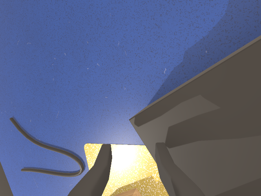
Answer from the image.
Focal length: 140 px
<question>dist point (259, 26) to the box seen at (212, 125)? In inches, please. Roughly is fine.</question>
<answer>4 in</answer>
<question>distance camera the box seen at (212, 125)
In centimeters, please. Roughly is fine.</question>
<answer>10 cm</answer>
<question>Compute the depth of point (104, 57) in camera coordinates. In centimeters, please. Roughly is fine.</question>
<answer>19 cm</answer>
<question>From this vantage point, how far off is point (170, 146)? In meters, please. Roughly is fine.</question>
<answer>0.12 m</answer>
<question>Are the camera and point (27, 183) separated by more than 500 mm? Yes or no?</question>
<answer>no</answer>
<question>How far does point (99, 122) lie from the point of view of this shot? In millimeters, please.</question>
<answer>214 mm</answer>
